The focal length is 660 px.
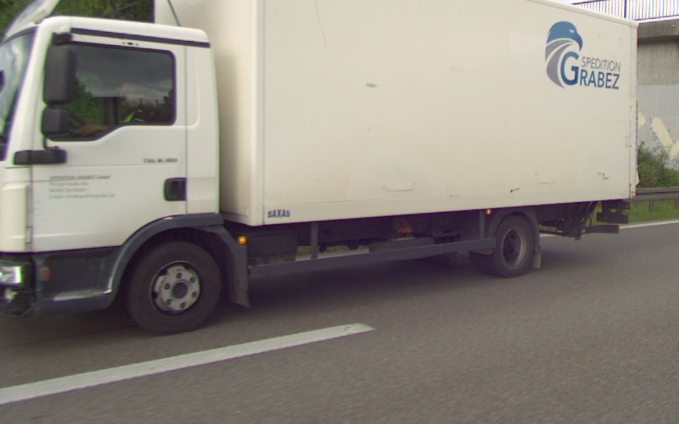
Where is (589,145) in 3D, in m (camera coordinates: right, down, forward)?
(3.36, -0.85, 8.51)

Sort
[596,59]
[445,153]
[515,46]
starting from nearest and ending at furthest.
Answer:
[445,153] < [515,46] < [596,59]

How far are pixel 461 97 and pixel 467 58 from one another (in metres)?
0.44

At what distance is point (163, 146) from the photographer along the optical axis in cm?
556

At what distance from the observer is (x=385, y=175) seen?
6649 millimetres

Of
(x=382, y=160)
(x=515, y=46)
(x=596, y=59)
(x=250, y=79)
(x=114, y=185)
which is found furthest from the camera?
(x=596, y=59)

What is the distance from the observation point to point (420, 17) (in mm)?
6739

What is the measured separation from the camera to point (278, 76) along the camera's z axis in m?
6.34

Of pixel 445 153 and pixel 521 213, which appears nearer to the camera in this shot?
pixel 445 153

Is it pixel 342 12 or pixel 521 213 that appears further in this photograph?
pixel 521 213

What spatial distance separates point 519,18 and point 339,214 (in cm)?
332

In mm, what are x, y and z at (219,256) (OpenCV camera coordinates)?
(-1011, 363, 5901)

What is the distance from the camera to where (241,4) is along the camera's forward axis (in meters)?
7.04

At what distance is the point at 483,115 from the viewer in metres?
7.37

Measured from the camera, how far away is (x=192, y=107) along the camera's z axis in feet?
19.6

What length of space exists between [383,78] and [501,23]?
73.2 inches

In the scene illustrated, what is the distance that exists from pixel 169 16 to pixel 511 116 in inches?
153

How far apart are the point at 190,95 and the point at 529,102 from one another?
4.15 meters

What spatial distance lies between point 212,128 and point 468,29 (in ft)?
10.1

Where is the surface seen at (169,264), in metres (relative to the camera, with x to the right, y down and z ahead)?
(-1.51, 0.44, 6.29)

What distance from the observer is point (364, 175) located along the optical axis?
6517 millimetres

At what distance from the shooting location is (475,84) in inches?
286

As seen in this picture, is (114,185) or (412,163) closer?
(114,185)
